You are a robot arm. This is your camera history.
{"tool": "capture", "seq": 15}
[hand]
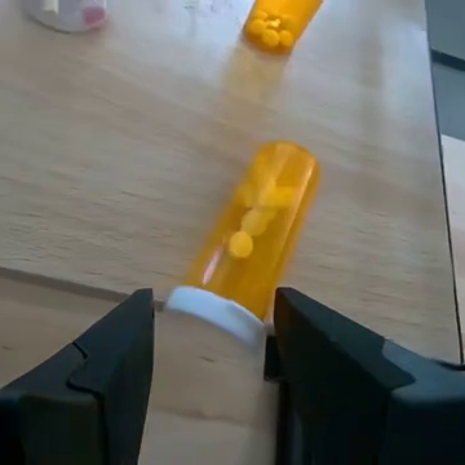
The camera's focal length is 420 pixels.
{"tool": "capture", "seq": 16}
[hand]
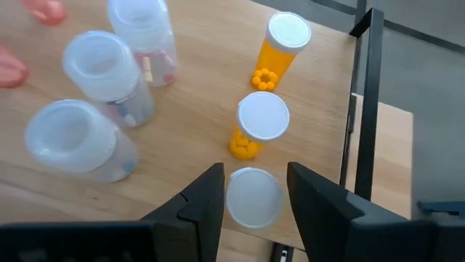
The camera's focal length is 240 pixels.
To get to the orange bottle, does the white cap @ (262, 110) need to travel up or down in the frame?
up
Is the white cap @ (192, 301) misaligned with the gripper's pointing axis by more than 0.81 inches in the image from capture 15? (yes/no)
no
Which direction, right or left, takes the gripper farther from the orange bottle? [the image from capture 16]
left
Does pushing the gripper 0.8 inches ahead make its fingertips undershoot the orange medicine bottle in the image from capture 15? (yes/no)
no
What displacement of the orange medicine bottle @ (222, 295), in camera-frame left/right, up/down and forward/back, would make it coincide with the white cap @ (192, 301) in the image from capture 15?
left: 0.3 inches, down: 0.1 inches, back: 0.1 inches
